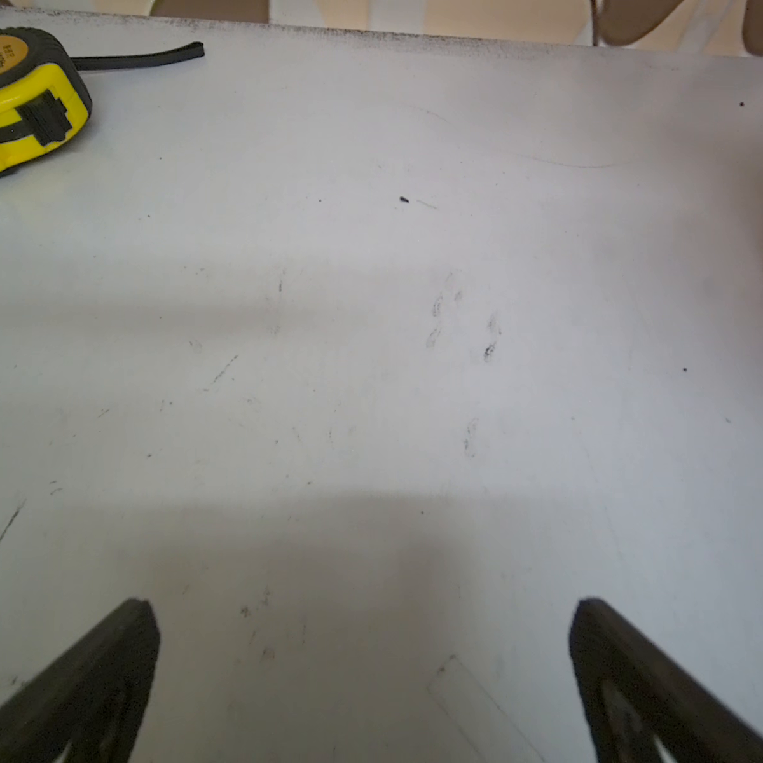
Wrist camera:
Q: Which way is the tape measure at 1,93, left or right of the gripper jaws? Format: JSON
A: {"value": "left"}
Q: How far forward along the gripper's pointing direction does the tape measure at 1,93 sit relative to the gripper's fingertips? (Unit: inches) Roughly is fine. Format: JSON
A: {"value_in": 7}
